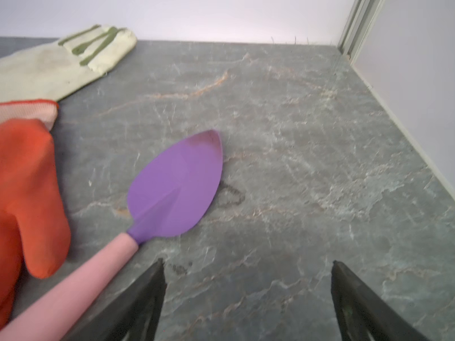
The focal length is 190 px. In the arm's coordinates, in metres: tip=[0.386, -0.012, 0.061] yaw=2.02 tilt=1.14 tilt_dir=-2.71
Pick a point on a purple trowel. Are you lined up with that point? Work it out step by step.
Purple trowel: at (173, 188)
Where the gripper would land if it went straight down: (242, 289)
Offset right in the image ~ -0.060 m
Offset up in the image ~ 0.069 m
Image right, in the arm's axes = (cos(yaw), sin(yaw)) = (cos(2.02), sin(2.02)) = (-0.434, 0.901)
Image up, in the arm's axes = (-sin(yaw), cos(yaw)) = (-0.901, -0.434)
Move = offset right * image right + offset up * image up = -0.060 * (-0.434, 0.901) + 0.069 * (-0.901, -0.434) = (-0.036, -0.084) m
New position = tip + move = (0.386, -0.012) + (-0.036, -0.084) = (0.350, -0.096) m
Length of the move = sqrt((-0.036)**2 + (-0.084)**2) = 0.091 m
Lined up (within 0.02 m)? 0.091 >= 0.02, so no
